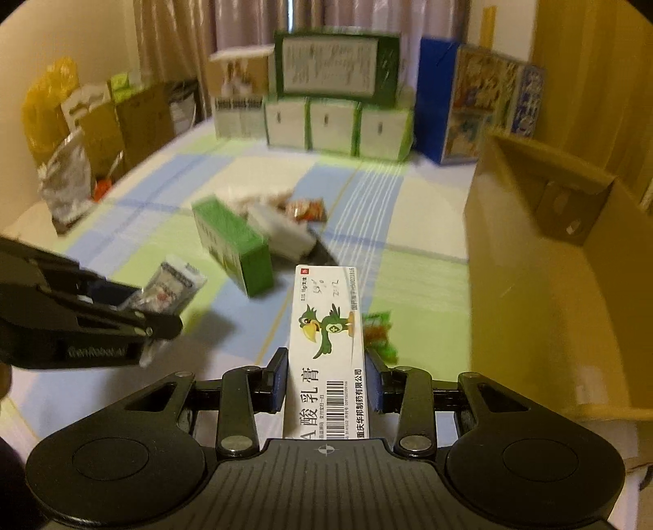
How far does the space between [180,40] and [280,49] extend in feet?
4.830

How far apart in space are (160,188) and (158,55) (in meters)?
1.645

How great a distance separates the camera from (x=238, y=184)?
43.0 cm

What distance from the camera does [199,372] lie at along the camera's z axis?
0.739 ft

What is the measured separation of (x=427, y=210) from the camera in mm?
387

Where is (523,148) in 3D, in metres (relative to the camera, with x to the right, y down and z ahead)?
(0.236, -0.160, 0.285)

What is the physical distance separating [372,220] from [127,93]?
1.404 meters

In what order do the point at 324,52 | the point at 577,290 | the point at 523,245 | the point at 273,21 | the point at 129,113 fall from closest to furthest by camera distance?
the point at 523,245
the point at 577,290
the point at 324,52
the point at 129,113
the point at 273,21

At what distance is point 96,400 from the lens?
0.194 m

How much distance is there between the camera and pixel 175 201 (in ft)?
1.336

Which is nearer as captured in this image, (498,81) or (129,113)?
(498,81)

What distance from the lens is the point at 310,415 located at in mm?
118

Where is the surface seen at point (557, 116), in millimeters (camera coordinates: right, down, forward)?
(536, -384, 477)

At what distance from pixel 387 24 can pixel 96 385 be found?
4.980 feet

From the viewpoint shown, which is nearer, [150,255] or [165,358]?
[165,358]

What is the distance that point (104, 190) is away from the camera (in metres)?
0.871

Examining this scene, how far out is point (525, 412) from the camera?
0.198 ft

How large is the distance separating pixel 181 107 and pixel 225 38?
0.444 meters

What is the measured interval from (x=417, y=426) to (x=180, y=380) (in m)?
0.068

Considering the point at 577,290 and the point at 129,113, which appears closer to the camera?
the point at 577,290

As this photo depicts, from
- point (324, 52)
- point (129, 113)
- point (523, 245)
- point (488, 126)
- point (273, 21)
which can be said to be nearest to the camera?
point (523, 245)

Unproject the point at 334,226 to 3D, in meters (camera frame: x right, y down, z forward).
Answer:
(0.010, -0.067, 0.360)

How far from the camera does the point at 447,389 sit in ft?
0.279
